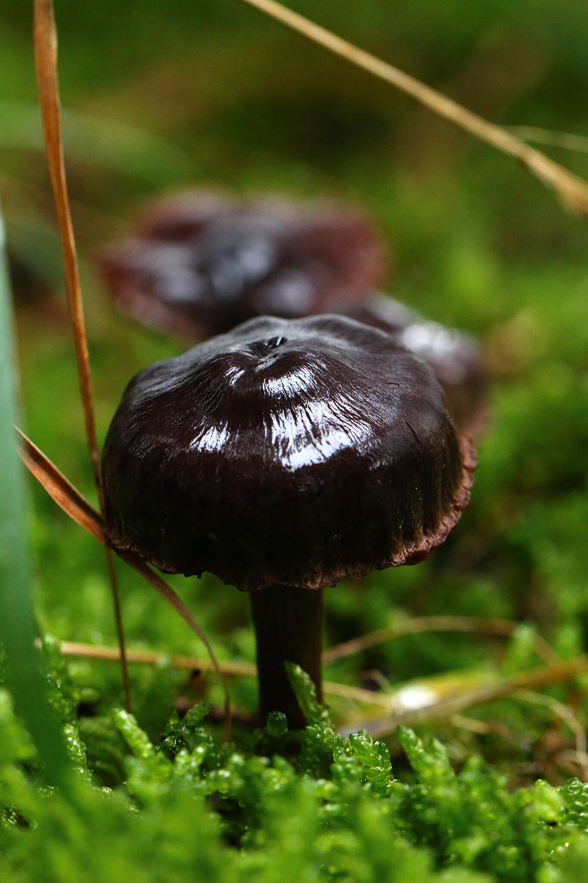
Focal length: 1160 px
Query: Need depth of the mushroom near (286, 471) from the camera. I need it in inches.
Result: 3.8 inches
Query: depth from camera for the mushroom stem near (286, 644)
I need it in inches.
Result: 4.5 inches
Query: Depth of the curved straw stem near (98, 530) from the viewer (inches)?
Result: 4.3 inches
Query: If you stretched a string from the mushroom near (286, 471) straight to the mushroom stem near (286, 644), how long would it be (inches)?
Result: 1.0 inches
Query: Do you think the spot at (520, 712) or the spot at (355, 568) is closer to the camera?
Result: the spot at (355, 568)
